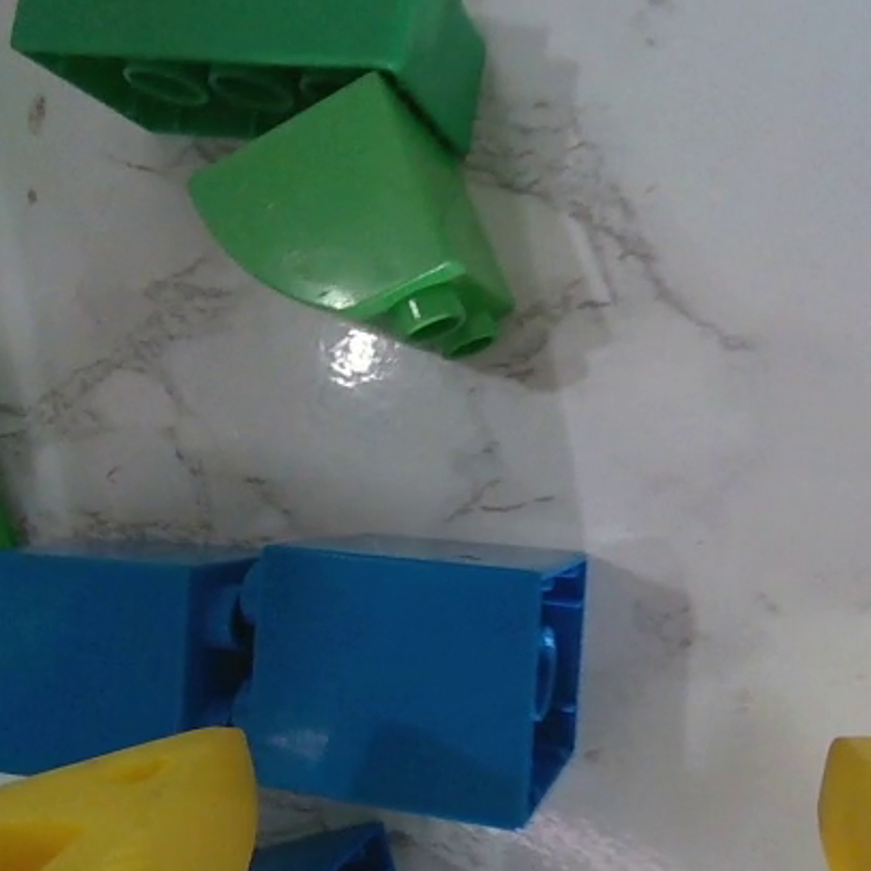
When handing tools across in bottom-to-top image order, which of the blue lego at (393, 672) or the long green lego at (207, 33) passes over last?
the long green lego
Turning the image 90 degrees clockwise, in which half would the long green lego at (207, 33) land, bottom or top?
top
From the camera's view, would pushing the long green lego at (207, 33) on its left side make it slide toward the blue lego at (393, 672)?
yes
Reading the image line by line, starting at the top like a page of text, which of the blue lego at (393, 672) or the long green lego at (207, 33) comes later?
the blue lego
